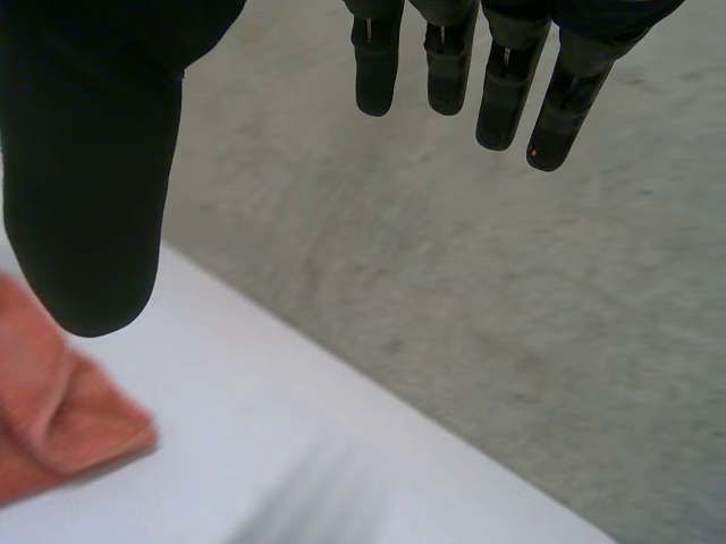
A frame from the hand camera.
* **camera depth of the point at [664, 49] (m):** 0.573
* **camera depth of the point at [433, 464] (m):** 0.619
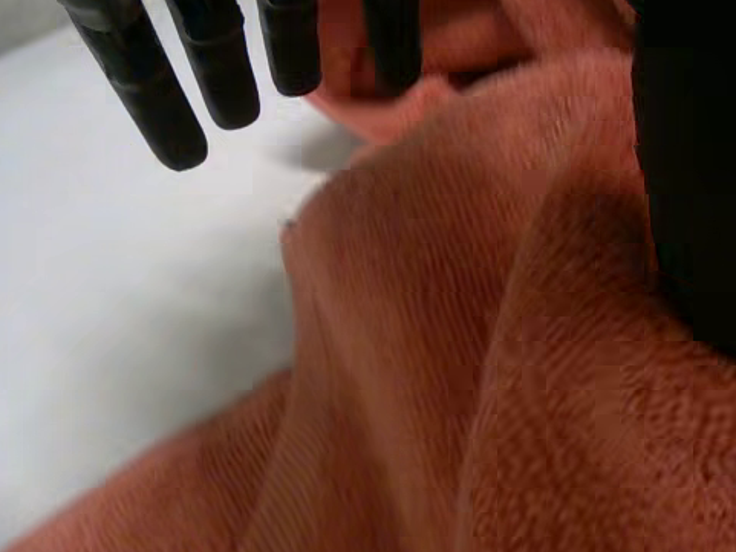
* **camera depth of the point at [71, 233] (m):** 0.384
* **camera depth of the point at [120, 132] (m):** 0.477
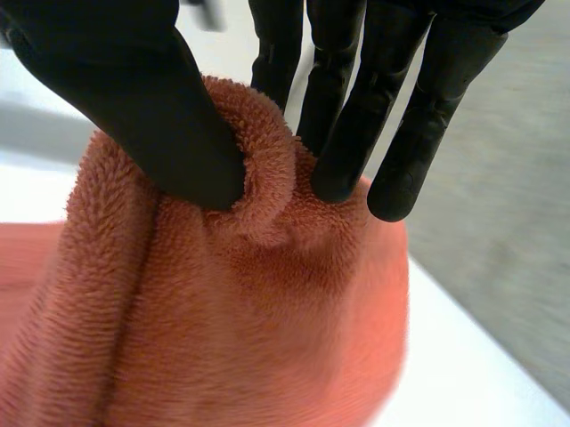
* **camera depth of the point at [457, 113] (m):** 0.608
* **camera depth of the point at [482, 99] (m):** 0.583
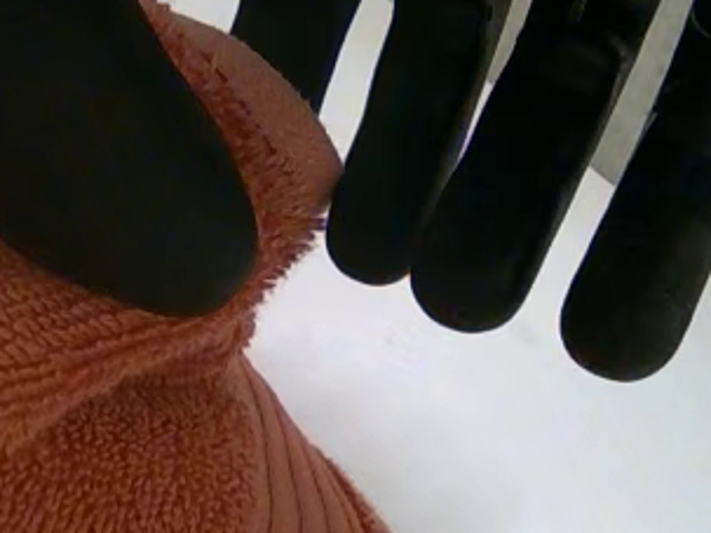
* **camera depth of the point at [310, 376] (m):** 0.388
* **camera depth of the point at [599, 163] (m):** 0.720
